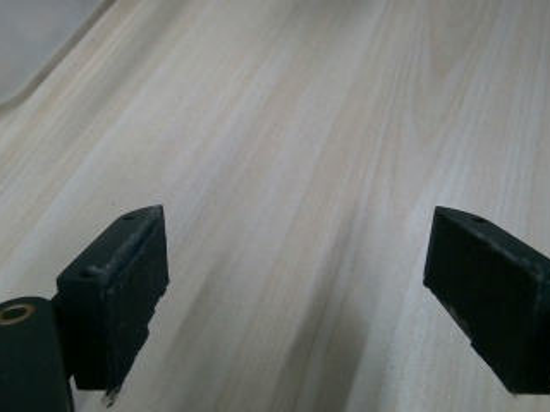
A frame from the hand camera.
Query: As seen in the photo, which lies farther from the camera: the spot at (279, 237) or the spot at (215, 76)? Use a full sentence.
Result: Of the spot at (279, 237) and the spot at (215, 76), the one farther from the camera is the spot at (215, 76).
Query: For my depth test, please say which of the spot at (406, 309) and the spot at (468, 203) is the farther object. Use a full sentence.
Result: Of the spot at (406, 309) and the spot at (468, 203), the camera is farther from the spot at (468, 203).
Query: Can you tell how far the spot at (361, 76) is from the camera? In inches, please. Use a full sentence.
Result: The camera sees the spot at (361, 76) at a depth of 6.9 inches.
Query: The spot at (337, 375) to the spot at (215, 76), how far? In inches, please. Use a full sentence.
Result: Going straight from the spot at (337, 375) to the spot at (215, 76) covers 5.1 inches.
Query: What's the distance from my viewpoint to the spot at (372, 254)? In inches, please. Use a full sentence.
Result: In camera coordinates, the spot at (372, 254) has a depth of 5.5 inches.
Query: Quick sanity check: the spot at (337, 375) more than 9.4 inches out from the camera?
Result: no
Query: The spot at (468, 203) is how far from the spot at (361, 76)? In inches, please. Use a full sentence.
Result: The estimated distance from the spot at (468, 203) to the spot at (361, 76) is 2.9 inches.
